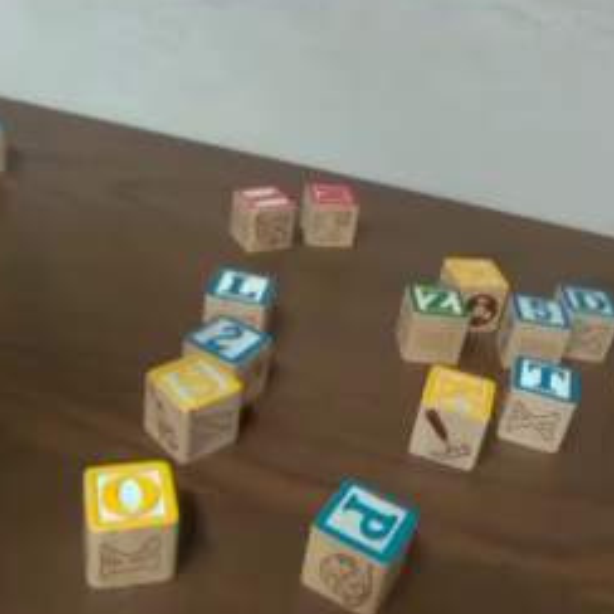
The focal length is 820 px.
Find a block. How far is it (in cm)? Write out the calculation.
Position in the image: (358, 539)
Edges: (330, 601), (383, 495)
Size in the image = sqrt((383 - 330)^2 + (601 - 495)^2) = 119 px
Physical size: about 4.2 cm
Depth = focal length * physical size / size in the image = 820 * 4.2 / 119 = 28.9 cm
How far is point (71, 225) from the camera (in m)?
0.49
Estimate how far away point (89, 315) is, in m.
0.42
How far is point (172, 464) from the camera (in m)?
0.34
